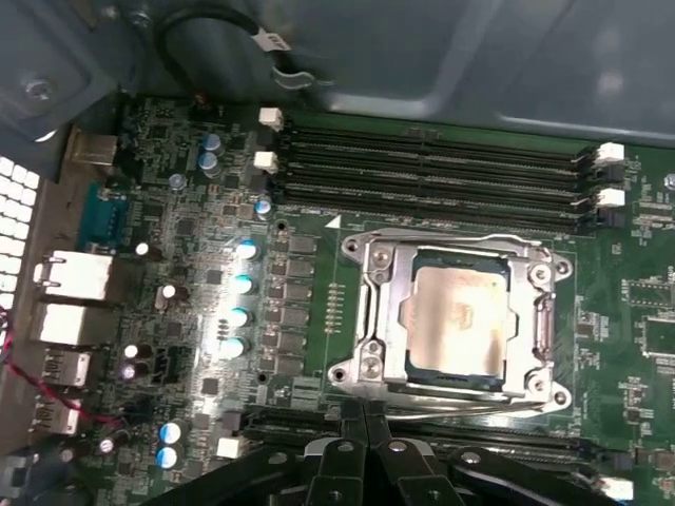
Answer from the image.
Prompt: What depth does the camera see the green motherboard @ column 306, row 189 at?
Response: about 7.4 inches

Prompt: Tell me the distance from the viewpoint to the point at column 512, row 82.
Response: about 6.5 inches

Prompt: What's the depth to the thin metal cpu cover @ column 457, row 249?
Response: about 7.2 inches

Prompt: In this picture, how far from the camera is the point at column 382, row 274?
Response: about 7.1 inches

